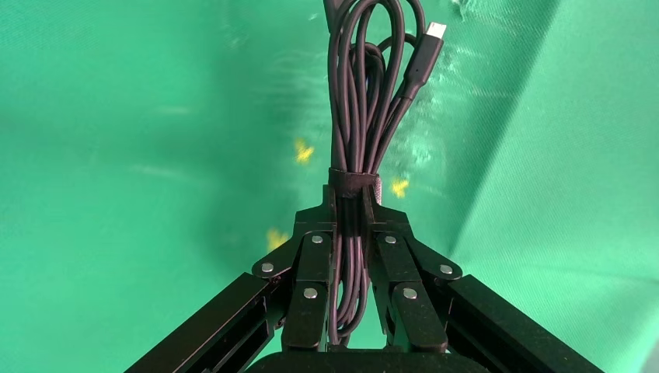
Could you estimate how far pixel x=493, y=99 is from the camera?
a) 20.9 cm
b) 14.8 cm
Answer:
a)
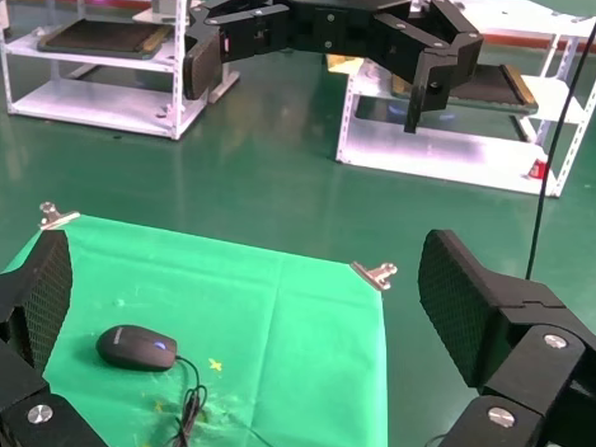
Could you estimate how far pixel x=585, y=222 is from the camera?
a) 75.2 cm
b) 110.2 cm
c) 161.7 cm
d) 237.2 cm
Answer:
d)
